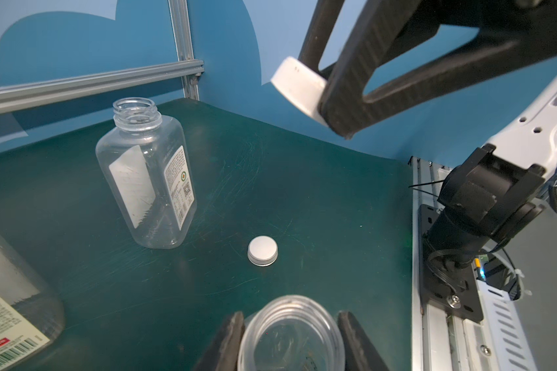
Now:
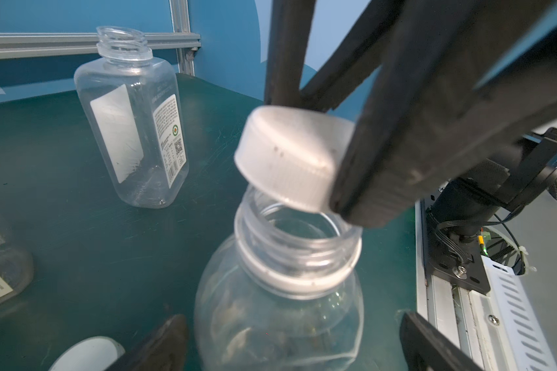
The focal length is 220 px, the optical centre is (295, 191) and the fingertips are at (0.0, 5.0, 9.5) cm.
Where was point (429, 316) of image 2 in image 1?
[424, 346]
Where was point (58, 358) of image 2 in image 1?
out of view
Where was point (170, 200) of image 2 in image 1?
[181, 239]
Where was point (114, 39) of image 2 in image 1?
[130, 115]
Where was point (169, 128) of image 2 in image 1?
[178, 177]
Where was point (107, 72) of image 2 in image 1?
[123, 142]
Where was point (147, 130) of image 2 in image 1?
[159, 188]
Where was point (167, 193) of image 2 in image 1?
[178, 233]
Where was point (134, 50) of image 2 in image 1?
[146, 120]
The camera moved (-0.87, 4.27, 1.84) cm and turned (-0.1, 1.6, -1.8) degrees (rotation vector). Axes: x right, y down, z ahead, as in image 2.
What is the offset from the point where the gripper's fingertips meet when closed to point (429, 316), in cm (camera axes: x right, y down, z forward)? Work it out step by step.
In image 1: (424, 346)
Lens distortion: small
Without the rotation = (424, 346) rotated by (0.1, -1.6, 1.8) degrees = (411, 347)
Parallax in y = 347 - 316 = 31 px
Pixels from centre = 347 - 191 = 156 px
Depth = (focal length * move down - pixels from centre * move ahead) / parallax = (220 * 4.27 - 156 * 1.84) / 31 = (939.4 - 287.04) / 31 = 652.36 / 31 = 21.0 cm
Right of the camera ≈ 12.9 cm
Down from the camera ≈ 11.0 cm
From the fingertips = (right, down, depth) - fingertips = (12.9, 11.0, 21.0) - (0.0, 5.0, 9.5) = (12.9, 6.0, 11.5) cm
Would the fingertips close on that exact spot? no
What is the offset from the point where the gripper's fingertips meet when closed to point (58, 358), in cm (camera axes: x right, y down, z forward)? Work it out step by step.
In image 1: out of view, so can't triangulate
Depth ≈ 14.7 cm
Right of the camera ≈ -16.0 cm
Down from the camera ≈ 10.4 cm
From the fingertips = (right, down, depth) - fingertips = (-16.0, 10.4, 14.7) - (0.0, 5.0, 9.5) = (-16.0, 5.4, 5.2) cm
Would the fingertips close on that exact spot? no
